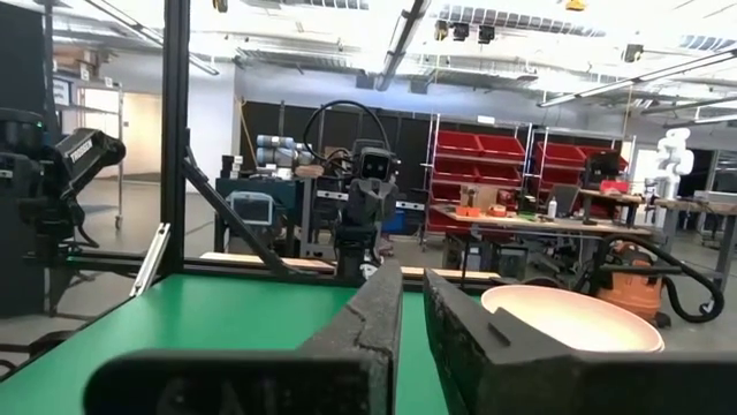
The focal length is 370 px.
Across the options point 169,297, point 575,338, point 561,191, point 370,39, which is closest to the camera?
point 575,338

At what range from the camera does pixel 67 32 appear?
12.549ft

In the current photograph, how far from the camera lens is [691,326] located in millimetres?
2754

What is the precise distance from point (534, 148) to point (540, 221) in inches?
46.45

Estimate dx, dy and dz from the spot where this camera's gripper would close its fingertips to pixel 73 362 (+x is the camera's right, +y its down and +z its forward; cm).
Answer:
(-33.8, 15.1, 29.8)

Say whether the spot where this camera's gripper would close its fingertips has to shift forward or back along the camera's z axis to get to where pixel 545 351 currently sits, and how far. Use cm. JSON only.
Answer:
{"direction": "back", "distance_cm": 5.2}

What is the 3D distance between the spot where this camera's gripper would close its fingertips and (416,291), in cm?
65.5

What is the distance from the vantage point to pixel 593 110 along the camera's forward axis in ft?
15.678

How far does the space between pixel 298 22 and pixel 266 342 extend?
14.036 feet

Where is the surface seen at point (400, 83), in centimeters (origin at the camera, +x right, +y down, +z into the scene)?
(37.8, -158.0, 469.2)

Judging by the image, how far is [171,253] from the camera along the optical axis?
0.706 m

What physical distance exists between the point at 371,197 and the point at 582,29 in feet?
12.735

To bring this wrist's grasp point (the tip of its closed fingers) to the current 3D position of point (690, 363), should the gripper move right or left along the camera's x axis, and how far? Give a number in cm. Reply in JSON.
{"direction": "right", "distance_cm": 2.0}

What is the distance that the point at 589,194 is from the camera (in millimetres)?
3435

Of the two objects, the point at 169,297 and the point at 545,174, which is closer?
the point at 169,297

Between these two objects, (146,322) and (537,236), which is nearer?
(146,322)

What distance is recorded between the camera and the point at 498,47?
4205 millimetres

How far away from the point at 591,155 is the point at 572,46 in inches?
53.16

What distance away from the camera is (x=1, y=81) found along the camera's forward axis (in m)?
1.752

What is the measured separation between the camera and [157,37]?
3.812m

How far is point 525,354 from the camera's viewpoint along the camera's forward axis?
0.185ft

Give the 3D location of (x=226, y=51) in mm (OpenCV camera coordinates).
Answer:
(-1701, -1863, 4380)

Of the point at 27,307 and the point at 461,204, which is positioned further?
the point at 461,204

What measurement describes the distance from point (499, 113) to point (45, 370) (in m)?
4.952

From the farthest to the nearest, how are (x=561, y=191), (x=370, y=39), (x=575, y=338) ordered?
1. (x=370, y=39)
2. (x=561, y=191)
3. (x=575, y=338)

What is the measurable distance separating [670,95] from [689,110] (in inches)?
16.93

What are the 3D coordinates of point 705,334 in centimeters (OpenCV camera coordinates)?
(238.7, 89.5, 263.2)
